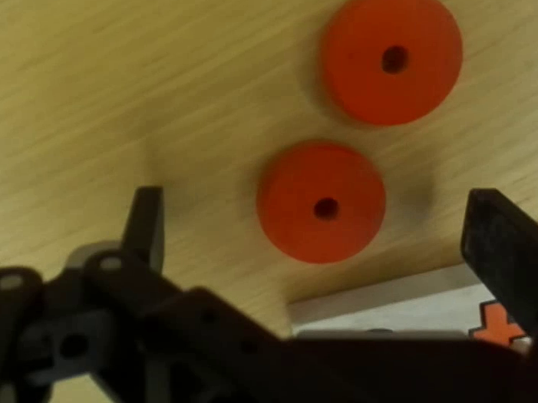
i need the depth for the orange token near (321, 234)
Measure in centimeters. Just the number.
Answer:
16.2
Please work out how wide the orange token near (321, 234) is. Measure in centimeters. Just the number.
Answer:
3.6
